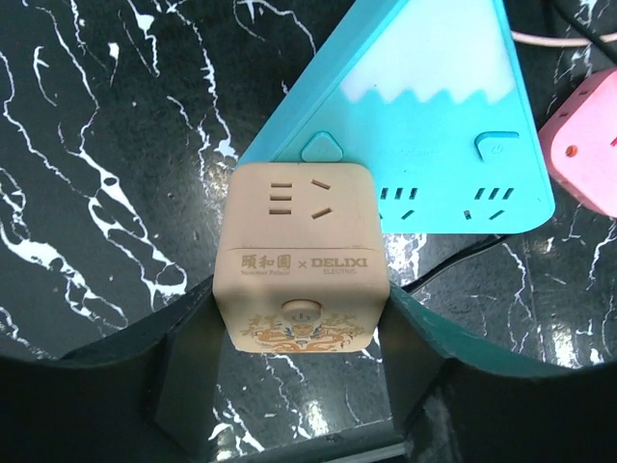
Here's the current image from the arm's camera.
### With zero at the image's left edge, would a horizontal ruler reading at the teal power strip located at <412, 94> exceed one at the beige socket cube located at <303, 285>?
yes

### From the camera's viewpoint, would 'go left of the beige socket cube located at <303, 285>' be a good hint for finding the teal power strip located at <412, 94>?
no

